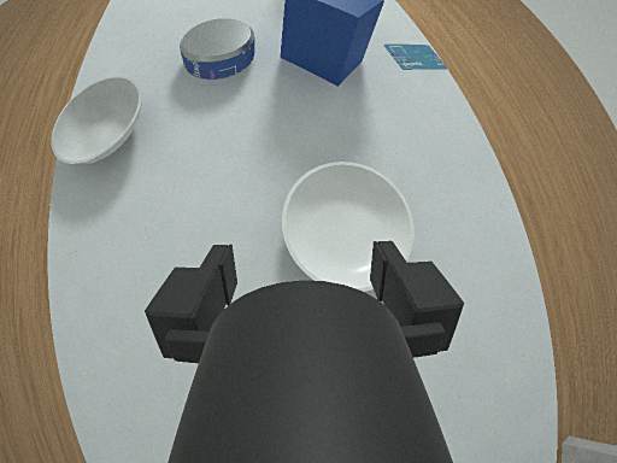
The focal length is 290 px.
| the card at (415, 57) → the spot at (477, 322) length | 345 millimetres. |
| measured depth of the can at (217, 48) | 250 millimetres. |
| direct distance the bowl at (344, 222)–the can at (217, 48) | 221 millimetres. |
